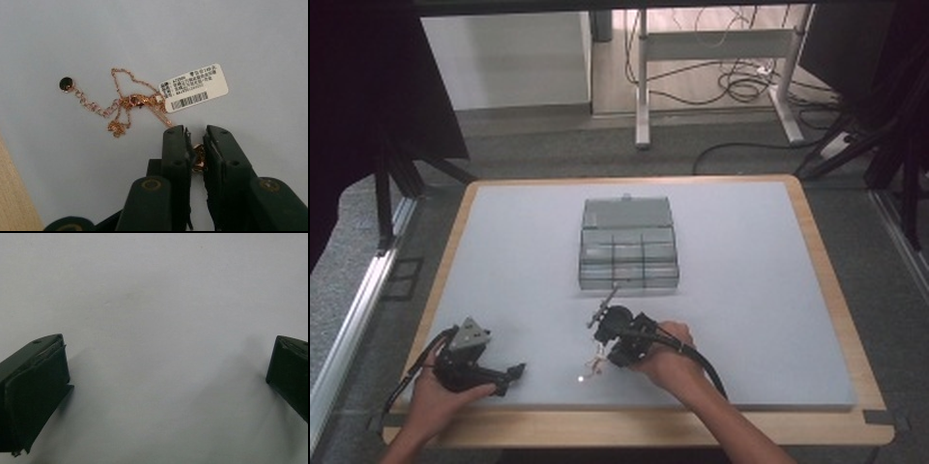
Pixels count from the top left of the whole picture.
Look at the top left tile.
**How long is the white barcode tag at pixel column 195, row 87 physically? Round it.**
3cm

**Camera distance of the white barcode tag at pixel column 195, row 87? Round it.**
11cm

